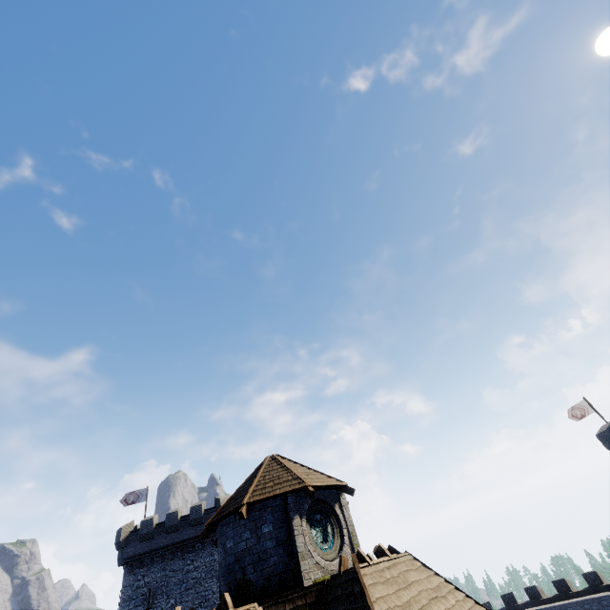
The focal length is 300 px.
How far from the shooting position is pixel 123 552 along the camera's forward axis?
30.8 metres

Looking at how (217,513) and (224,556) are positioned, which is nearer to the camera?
(224,556)

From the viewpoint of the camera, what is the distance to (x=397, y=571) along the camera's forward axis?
9.66 m

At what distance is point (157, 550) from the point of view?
102 ft

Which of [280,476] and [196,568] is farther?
[196,568]

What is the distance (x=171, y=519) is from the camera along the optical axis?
105ft

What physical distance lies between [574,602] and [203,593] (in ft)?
111

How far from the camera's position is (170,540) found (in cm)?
3134

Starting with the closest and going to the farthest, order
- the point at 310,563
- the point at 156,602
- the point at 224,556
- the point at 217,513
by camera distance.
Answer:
the point at 310,563 < the point at 224,556 < the point at 217,513 < the point at 156,602

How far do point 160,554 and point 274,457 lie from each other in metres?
27.3

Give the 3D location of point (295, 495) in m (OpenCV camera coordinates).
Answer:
(-0.35, 7.40, 11.87)

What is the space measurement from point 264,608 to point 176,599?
29.0 meters

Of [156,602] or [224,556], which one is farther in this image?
[156,602]

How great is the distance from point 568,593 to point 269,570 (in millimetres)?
39487

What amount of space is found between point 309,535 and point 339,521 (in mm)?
1832

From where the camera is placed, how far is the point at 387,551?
10562mm

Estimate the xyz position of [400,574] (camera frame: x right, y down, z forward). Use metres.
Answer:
(3.03, 8.52, 9.65)

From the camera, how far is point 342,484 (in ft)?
42.5

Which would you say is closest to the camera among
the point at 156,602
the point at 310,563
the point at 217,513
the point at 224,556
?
the point at 310,563

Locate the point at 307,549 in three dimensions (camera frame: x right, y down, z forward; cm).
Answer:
(8, 862, 1075)

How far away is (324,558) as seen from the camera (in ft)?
36.4

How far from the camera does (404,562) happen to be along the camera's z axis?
10250 mm

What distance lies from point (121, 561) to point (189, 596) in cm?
769
